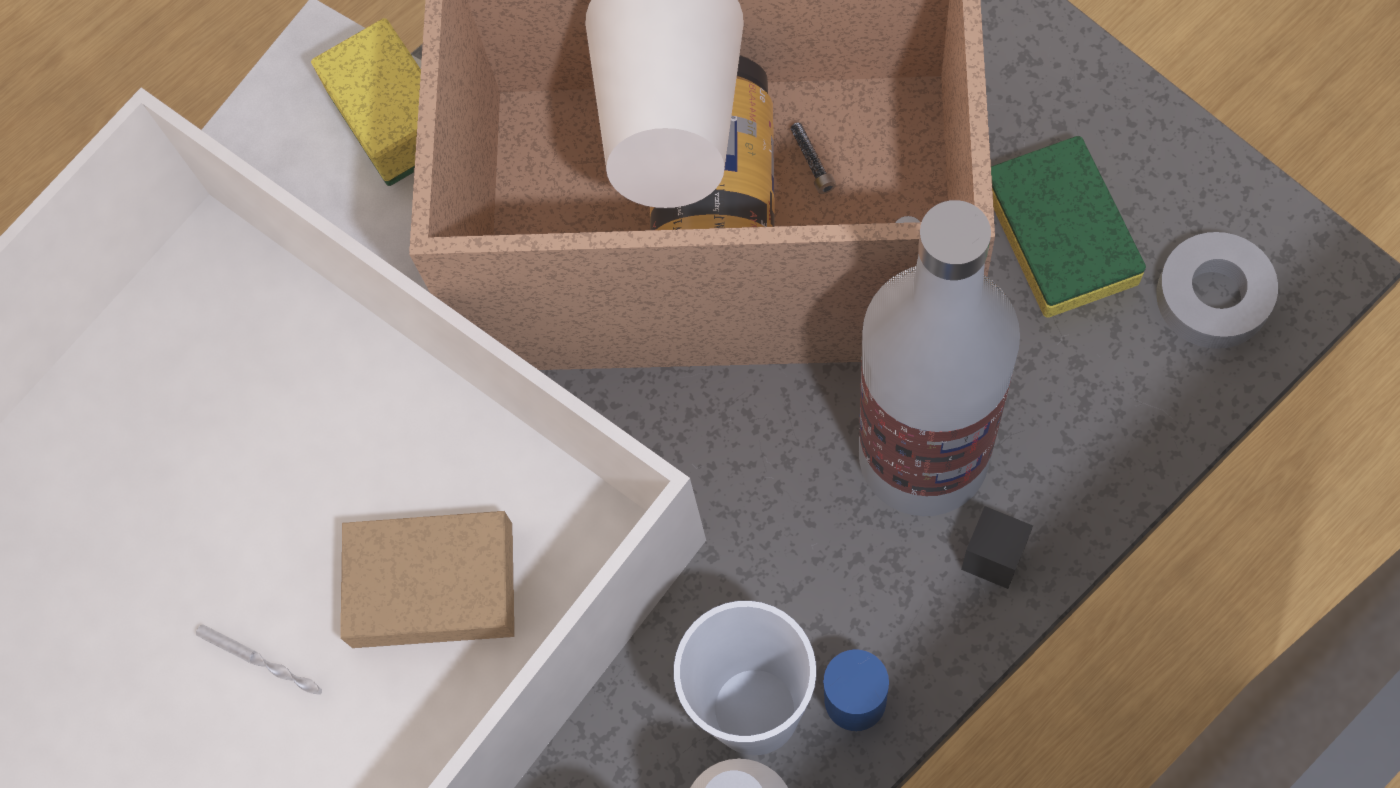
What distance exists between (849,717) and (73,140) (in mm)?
1582

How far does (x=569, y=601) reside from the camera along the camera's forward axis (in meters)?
1.016

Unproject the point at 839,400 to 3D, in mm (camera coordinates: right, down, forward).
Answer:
(83, 4, 1050)

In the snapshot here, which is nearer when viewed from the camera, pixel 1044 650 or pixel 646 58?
pixel 646 58

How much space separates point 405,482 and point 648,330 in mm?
174

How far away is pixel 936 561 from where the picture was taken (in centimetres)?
101.2

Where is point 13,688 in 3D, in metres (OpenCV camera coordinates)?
(-0.397, 0.170, 1.023)

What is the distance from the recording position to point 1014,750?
72.63 inches

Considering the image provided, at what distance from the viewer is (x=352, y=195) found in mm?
1121

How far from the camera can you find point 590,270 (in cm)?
93.3

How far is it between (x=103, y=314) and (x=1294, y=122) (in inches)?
57.69

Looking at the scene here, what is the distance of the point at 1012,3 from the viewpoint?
1134 mm

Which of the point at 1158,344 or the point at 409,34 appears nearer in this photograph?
the point at 1158,344

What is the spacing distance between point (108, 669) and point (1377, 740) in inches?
28.61

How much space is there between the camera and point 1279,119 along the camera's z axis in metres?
2.073

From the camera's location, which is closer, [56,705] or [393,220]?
[56,705]

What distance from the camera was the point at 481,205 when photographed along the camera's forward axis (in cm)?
106.4
